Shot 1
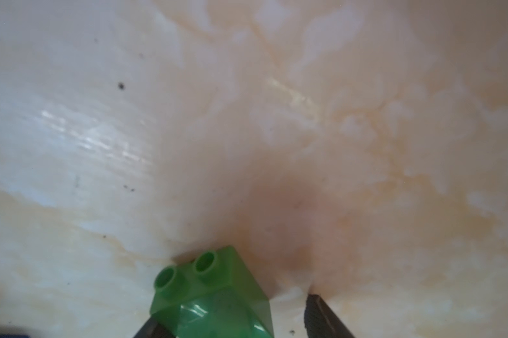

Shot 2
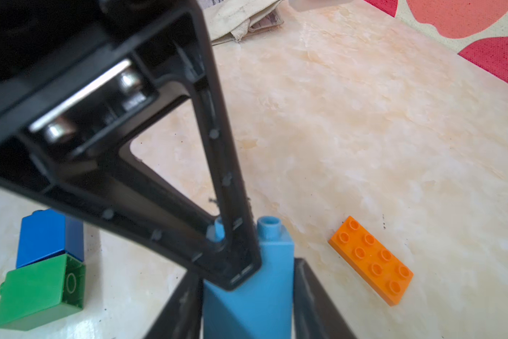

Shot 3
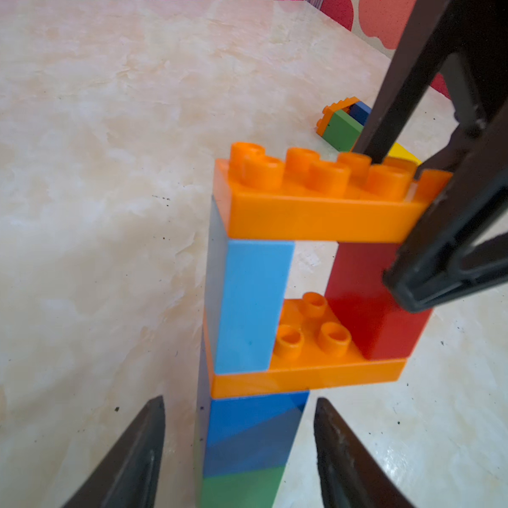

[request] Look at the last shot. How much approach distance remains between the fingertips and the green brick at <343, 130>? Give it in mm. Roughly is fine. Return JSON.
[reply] {"result_mm": 290}
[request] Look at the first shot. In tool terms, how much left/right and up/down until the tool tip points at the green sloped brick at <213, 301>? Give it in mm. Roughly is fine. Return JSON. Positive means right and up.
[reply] {"right_mm": -9, "up_mm": 24}
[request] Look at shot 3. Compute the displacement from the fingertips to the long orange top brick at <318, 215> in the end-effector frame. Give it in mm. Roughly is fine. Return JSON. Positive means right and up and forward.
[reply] {"right_mm": 16, "up_mm": 67, "forward_mm": -6}
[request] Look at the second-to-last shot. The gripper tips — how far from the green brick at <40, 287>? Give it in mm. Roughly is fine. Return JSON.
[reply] {"result_mm": 167}
